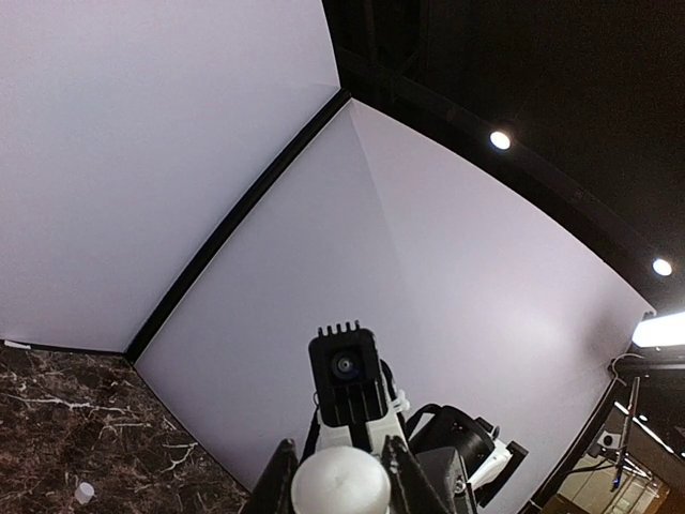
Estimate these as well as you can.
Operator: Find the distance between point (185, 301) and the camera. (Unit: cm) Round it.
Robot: It's 92 centimetres away.
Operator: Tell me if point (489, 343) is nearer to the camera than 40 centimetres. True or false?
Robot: False
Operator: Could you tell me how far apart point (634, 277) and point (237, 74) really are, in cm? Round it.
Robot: About 305 centimetres.
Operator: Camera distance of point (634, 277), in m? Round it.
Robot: Roughly 2.22 metres.
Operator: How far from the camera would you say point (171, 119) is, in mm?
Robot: Roughly 602 millimetres.
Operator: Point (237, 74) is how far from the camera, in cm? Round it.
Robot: The camera is 66 centimetres from point (237, 74).
